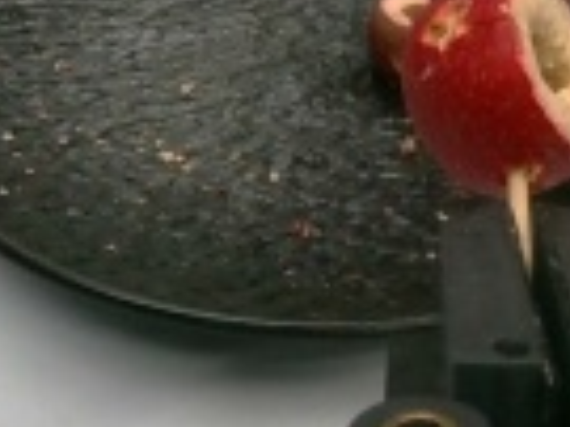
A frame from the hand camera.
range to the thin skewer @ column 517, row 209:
11.2 cm
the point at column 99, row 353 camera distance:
20.5 cm
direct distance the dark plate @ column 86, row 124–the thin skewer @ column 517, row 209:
15.4 cm
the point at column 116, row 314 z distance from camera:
21.3 cm
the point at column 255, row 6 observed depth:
29.7 cm
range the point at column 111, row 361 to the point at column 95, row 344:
0.6 cm
